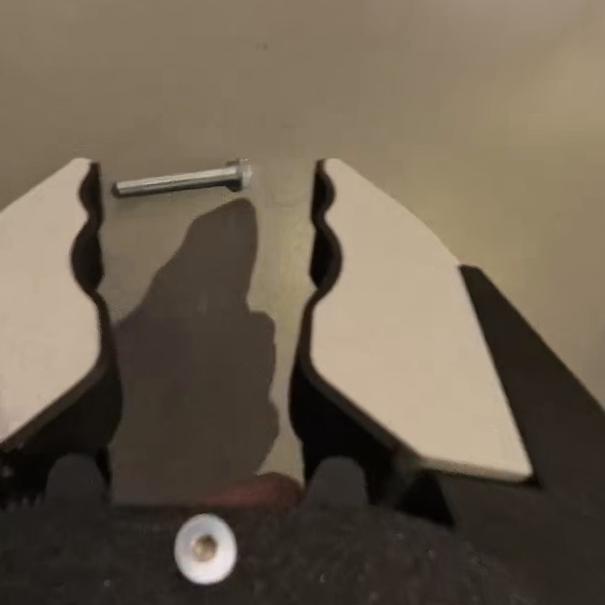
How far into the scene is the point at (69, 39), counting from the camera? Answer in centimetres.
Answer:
Approximately 15.0 cm.
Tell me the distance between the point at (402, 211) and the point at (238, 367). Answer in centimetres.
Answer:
roughly 8.3 cm
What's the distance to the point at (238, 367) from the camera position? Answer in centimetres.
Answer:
Close to 16.9 cm.
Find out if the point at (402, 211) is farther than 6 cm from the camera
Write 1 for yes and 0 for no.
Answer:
1
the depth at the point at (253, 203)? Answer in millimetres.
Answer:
171 mm, roughly.
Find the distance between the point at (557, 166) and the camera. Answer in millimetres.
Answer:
Depth: 211 mm.
